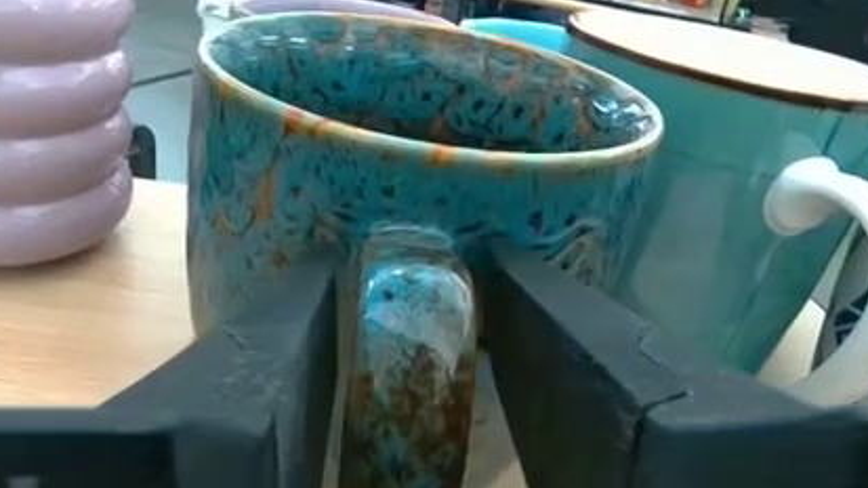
Q: To wedge a folded napkin into the gap between the white handle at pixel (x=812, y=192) and the dark teal-glazed mug at pixel (x=322, y=146), which side of the dark teal-glazed mug at pixel (x=322, y=146) should it go against, from the camera's view: left or right?
A: right
Q: To push the white handle out of the shot without it ever being centred, should the camera turn right or left?
A: left
Q: Suppose the image is a map with north at the bottom. Is the white handle north of the ribbed lavender mug at pixel (x=1, y=72)?
A: yes
Q: Is this statement false or true: the ribbed lavender mug at pixel (x=1, y=72) is not to the right of the dark teal-glazed mug at pixel (x=322, y=146)?
A: true
Q: For the ribbed lavender mug at pixel (x=1, y=72) to come late in a sideways sweep across the picture, which side should the sweep start on, right or left?
A: right
